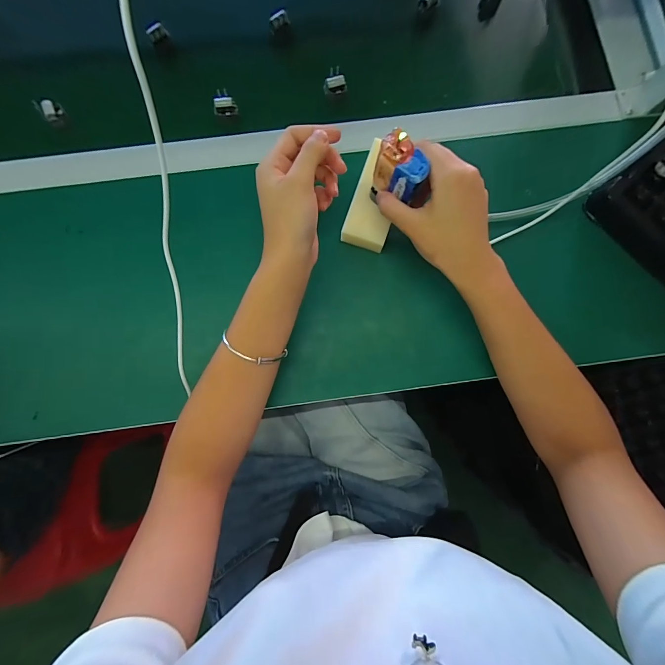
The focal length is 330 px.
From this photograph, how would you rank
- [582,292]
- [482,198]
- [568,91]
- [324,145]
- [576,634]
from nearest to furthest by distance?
1. [576,634]
2. [324,145]
3. [482,198]
4. [582,292]
5. [568,91]

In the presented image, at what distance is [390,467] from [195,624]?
0.29 m

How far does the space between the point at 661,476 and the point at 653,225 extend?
305 millimetres

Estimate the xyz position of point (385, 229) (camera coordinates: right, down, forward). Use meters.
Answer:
(0.060, -0.116, 0.368)

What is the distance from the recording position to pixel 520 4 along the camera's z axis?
0.45m

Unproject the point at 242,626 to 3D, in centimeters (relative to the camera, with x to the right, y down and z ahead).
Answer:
(-5.5, 17.9, 19.8)

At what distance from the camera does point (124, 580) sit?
0.786 feet

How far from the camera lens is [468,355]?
14.35 inches

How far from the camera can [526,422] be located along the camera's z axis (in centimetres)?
35.4

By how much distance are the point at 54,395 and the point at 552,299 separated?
84.2 centimetres

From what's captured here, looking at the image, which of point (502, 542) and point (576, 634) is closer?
point (576, 634)

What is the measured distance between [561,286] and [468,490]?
693mm

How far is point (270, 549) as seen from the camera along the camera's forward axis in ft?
1.29

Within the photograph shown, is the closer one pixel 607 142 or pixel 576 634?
pixel 576 634

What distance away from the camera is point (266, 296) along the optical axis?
292mm

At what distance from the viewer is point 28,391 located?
0.57 m

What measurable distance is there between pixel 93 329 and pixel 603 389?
0.89 m

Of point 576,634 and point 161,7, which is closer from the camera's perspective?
point 576,634

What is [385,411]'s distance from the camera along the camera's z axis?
457 millimetres

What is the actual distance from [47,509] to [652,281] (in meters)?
0.95

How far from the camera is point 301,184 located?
26.7cm

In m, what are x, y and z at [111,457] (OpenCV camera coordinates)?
(-0.476, 0.270, 0.703)

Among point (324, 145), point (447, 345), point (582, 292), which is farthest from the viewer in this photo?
point (582, 292)
